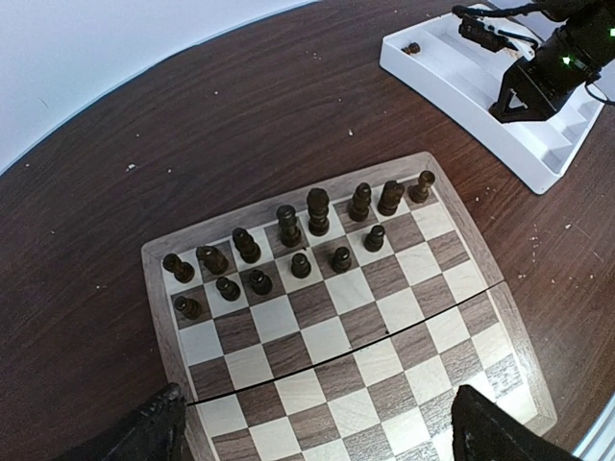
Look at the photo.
> Operator question: is the dark pawn near (x=180, y=269) to the gripper's left in this view? Answer yes or no.
Yes.
> Which way to the board near (x=248, y=345) from the tool tip, left or right?
Left.
> What's the camera depth reading for the board near (x=248, y=345)?
Approximately 23.0 centimetres.
> How much more must the gripper move forward for its fingers to be level with the dark pawn near (x=180, y=269)?
Approximately 13.8 centimetres.
